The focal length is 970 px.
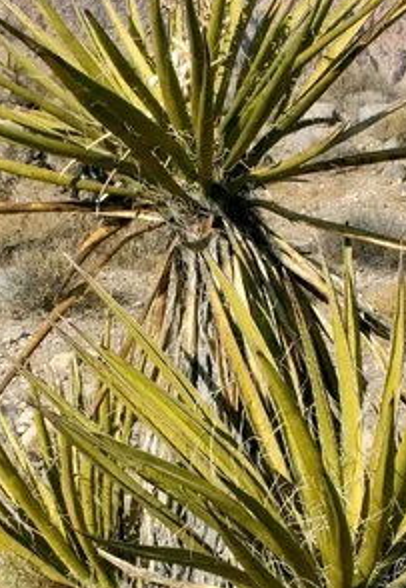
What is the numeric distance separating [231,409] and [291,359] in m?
0.30

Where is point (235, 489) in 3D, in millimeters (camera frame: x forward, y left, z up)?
(2407, -78, -481)

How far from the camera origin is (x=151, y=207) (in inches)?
131

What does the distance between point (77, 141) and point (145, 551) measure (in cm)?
148

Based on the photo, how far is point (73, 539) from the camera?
11.2ft

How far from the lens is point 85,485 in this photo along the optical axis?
11.6 ft

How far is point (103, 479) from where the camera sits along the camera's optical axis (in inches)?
141

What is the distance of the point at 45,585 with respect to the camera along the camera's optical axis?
3156 mm

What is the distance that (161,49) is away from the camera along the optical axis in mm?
2742

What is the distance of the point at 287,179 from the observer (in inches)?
130

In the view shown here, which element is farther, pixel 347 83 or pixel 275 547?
pixel 347 83

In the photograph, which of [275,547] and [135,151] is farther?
[135,151]

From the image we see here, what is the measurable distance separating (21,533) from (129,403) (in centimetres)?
113

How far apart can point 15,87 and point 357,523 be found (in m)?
1.76

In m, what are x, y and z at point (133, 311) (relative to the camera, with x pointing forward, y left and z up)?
(8.11, 0.59, -0.14)

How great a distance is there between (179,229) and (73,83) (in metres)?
0.91

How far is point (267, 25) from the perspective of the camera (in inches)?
127

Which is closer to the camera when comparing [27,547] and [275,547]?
[275,547]

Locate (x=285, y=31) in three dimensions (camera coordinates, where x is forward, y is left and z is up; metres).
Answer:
(3.38, -0.28, 0.91)

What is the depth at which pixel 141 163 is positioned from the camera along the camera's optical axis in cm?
290

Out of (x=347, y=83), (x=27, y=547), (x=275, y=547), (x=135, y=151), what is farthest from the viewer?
(x=347, y=83)

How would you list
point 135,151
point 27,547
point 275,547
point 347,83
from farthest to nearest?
1. point 347,83
2. point 27,547
3. point 135,151
4. point 275,547

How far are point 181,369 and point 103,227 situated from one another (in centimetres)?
63
